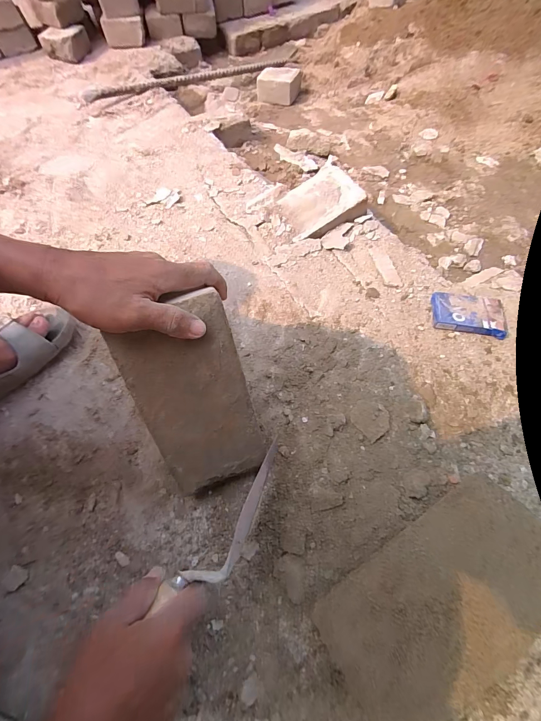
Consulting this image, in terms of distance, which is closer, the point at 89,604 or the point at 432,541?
the point at 432,541

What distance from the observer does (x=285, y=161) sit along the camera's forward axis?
76.0cm

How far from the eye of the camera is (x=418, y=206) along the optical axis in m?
0.690

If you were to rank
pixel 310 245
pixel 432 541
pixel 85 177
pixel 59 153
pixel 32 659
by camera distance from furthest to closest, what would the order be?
pixel 59 153, pixel 85 177, pixel 310 245, pixel 32 659, pixel 432 541

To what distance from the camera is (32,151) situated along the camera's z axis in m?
0.763

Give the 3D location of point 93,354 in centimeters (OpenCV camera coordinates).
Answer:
(-26.0, -0.9, 48.6)

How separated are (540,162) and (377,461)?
783 millimetres

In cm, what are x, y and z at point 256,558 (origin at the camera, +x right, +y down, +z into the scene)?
(-1.5, 21.4, 35.8)

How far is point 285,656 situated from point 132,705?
0.517ft

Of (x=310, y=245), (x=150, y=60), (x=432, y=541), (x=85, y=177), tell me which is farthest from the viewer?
(x=150, y=60)

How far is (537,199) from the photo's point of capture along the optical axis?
2.255 ft

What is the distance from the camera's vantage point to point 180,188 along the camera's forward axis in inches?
25.72

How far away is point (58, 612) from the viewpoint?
346 millimetres

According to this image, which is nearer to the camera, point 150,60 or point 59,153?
point 59,153

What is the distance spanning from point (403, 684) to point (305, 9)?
5.350ft

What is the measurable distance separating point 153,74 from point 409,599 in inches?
50.71

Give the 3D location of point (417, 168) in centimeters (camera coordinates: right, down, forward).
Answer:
(33.6, -43.7, 75.4)

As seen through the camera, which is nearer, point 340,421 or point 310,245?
point 340,421

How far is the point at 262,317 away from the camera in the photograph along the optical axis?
0.510 metres

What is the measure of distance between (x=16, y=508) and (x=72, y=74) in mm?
1197

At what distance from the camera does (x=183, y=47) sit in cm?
101.7

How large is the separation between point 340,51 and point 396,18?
172 mm

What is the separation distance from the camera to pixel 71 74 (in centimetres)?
96.9
